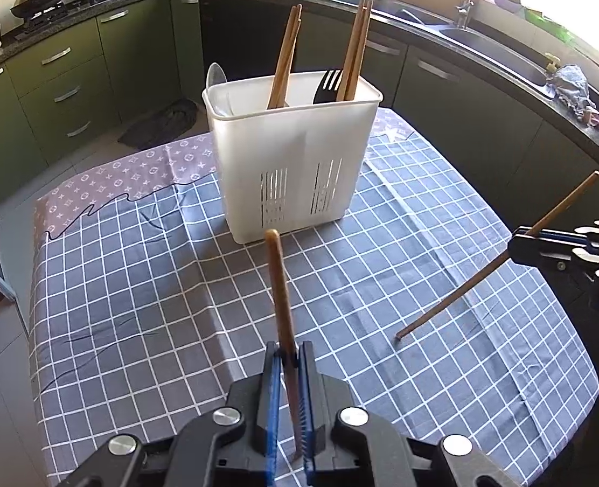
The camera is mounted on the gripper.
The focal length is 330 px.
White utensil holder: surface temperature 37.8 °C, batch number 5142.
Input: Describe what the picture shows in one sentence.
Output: A black gripper holds a wooden stick over a table with a blue checked cloth and a white utensil holder, while another gripper holds a second stick at the right, in a kitchen with green cabinets.
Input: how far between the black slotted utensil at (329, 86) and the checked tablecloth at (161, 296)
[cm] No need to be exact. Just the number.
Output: 26
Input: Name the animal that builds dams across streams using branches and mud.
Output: The beaver builds dams across streams using branches and mud.
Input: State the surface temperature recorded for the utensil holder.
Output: The recorded surface temperature of the utensil holder is 37.8 °C.
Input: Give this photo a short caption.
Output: Robot grippers handling chopsticks in a kitchen
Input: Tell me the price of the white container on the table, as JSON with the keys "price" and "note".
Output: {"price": null, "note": "The price can't be told from the photo."}
